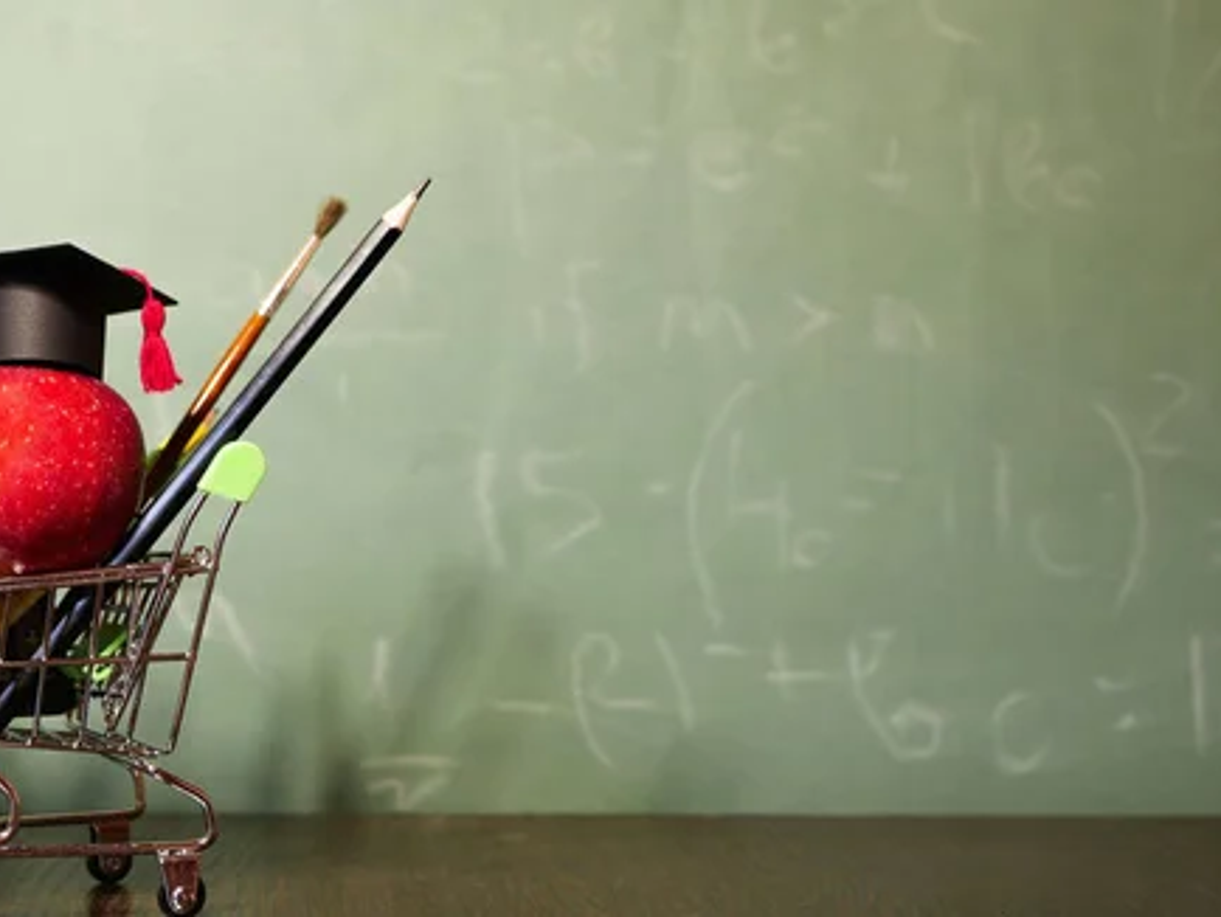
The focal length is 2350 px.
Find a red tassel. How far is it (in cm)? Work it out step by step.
Position in the image: (153, 341)
Endpoints: (142, 274), (161, 389)
Apparent span = √((161 − 142)² + (389 − 274)²) = 117 px
True span ≈ 3.4 cm
Distance from the camera = focal length × true span ÷ apparent span = 2350 × 3.4 ÷ 117 = 68.3 cm
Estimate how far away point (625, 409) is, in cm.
87.6
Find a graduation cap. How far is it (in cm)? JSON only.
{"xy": [49, 310], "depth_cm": 65.1}
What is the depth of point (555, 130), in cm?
88.0
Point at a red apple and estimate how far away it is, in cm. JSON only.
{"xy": [18, 471], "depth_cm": 62.9}
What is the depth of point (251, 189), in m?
0.86
